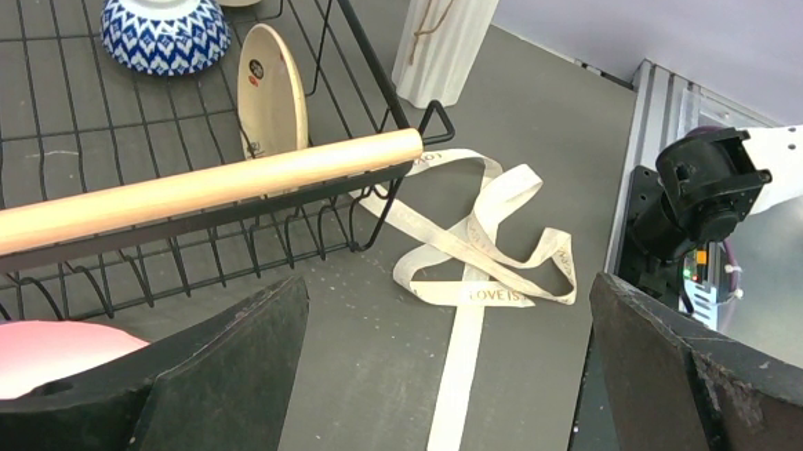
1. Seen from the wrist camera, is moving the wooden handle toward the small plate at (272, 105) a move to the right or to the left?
Right
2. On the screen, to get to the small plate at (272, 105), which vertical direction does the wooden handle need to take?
Up
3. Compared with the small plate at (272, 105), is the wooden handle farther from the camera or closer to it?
Closer
